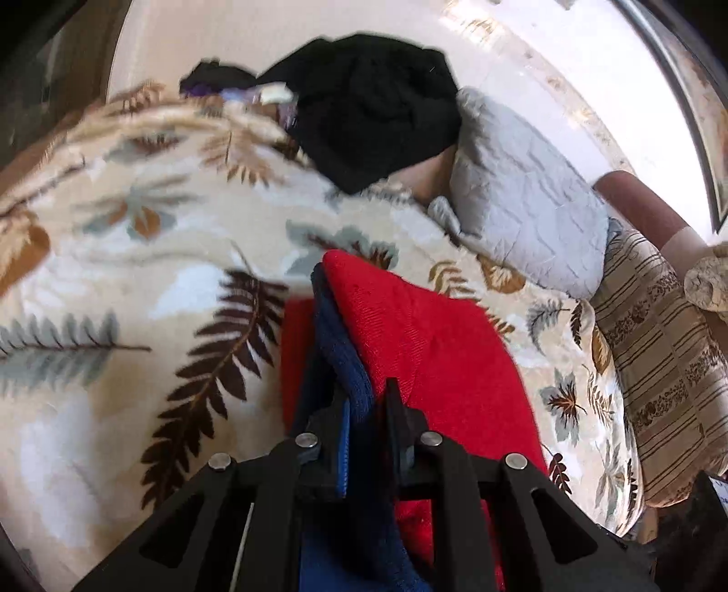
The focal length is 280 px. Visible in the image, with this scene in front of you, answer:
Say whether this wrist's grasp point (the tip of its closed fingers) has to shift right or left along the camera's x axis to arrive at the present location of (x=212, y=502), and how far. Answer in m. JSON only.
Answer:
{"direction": "left", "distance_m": 0.038}

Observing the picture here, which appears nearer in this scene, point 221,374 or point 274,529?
point 274,529

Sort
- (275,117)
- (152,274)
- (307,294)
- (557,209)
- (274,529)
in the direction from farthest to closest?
(557,209) > (275,117) > (307,294) > (152,274) > (274,529)

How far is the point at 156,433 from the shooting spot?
118 millimetres

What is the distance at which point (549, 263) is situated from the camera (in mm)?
499

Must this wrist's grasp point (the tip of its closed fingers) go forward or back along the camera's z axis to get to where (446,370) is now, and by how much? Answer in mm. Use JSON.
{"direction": "forward", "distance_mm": 60}

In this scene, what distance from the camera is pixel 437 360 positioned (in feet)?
0.631

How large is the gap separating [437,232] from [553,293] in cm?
31.2

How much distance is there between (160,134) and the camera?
29.7cm

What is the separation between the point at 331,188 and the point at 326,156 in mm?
72

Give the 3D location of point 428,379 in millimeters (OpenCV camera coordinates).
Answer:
(43, 43, 175)

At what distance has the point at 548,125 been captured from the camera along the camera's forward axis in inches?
24.01

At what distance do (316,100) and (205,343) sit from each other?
1.672ft

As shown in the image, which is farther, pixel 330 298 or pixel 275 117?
pixel 275 117

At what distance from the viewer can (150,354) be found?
143mm

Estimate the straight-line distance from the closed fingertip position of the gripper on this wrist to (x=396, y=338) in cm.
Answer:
3.3

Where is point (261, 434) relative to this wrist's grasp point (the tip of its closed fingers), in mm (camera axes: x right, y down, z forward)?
(-62, 41, 23)

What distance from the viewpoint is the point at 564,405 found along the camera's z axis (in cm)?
33.8

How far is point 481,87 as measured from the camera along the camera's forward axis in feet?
1.874

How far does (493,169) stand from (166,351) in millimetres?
548

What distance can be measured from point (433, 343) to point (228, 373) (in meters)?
0.146

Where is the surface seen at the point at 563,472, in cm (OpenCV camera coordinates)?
(25.9, 20.5, 24.5)

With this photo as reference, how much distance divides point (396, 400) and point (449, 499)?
51mm

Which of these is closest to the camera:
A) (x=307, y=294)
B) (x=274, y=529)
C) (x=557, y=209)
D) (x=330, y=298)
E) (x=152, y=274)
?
(x=274, y=529)

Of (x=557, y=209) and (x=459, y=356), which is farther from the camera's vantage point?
(x=557, y=209)

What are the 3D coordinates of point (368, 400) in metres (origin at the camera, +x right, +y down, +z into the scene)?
(0.002, 0.036, 0.110)

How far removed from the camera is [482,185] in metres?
0.429
